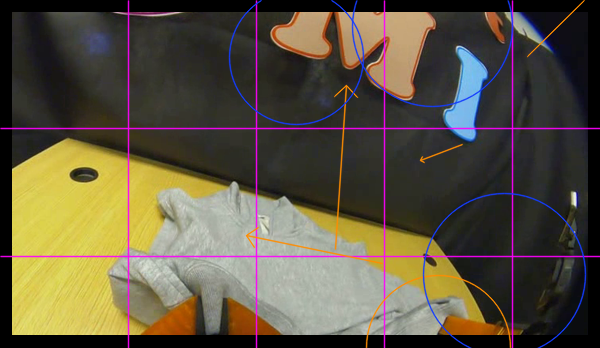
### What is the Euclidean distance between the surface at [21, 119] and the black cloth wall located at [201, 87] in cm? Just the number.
39.2

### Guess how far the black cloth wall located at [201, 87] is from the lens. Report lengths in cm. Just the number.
38.7

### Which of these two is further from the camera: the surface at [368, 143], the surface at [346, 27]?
surface at [368, 143]

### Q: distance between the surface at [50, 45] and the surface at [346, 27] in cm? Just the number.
55.6

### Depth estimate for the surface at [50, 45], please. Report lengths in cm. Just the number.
24.1

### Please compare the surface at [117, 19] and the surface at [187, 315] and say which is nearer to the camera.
surface at [187, 315]

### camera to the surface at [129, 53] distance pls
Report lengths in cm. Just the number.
32.0

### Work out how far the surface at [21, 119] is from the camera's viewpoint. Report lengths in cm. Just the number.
26.1

